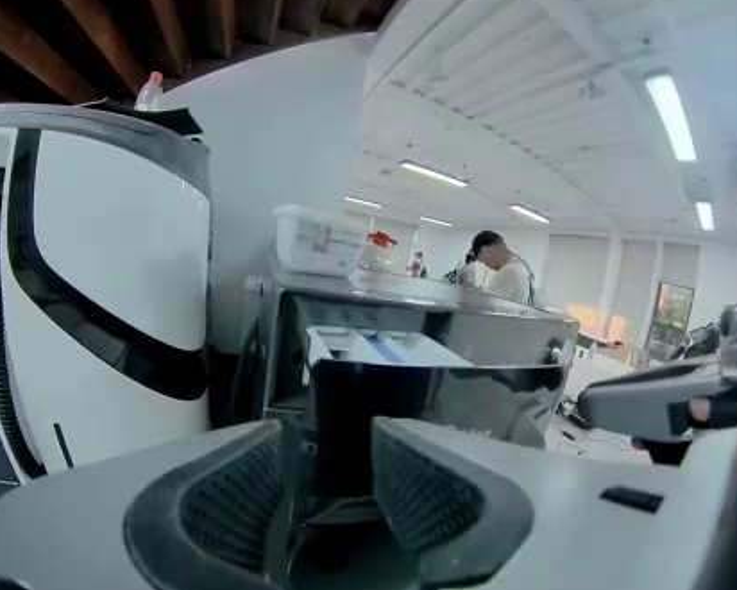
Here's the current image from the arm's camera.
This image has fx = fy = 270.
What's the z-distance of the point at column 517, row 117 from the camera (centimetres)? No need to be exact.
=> 245
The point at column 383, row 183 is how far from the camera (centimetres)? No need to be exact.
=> 479
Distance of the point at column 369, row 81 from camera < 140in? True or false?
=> true
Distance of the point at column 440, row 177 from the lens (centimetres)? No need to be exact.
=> 422
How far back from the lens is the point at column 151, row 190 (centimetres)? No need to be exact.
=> 29
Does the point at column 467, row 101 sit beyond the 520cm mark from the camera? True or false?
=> false
